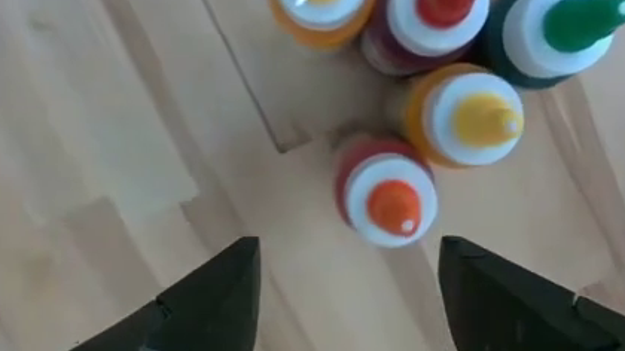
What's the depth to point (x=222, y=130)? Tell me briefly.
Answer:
The range from the camera to point (x=222, y=130) is 23.8 cm.
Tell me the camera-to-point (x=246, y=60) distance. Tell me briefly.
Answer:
Point (x=246, y=60) has a depth from the camera of 23.3 cm.
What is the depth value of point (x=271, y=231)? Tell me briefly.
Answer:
The depth of point (x=271, y=231) is 24.4 cm.
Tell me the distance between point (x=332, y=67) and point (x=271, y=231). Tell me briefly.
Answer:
Measured point to point, point (x=332, y=67) and point (x=271, y=231) are 8.6 cm apart.
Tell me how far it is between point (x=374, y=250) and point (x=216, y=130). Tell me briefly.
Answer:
Measured in 3D, the distance from point (x=374, y=250) to point (x=216, y=130) is 9.9 cm.
